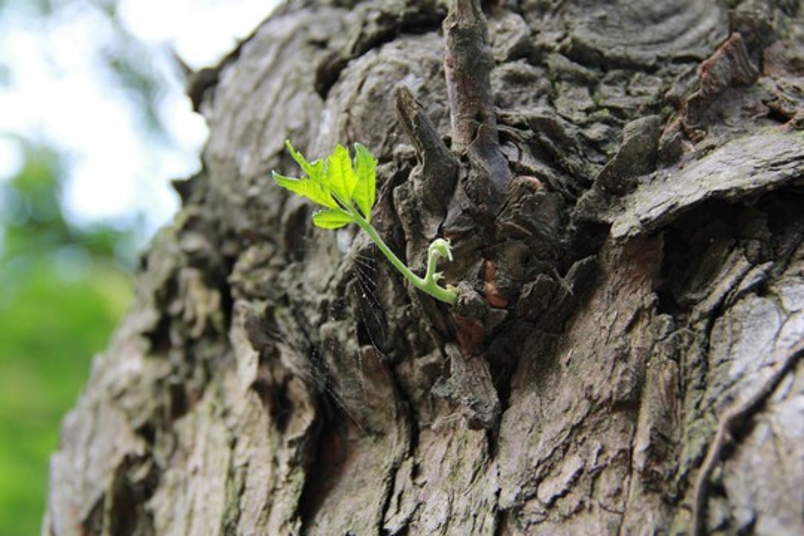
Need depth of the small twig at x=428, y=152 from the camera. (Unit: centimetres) 20.1 cm
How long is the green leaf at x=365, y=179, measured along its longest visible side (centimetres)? 1.9 cm
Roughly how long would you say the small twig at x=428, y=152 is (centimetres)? 3.5 cm
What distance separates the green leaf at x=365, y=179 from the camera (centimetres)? 19.4 cm
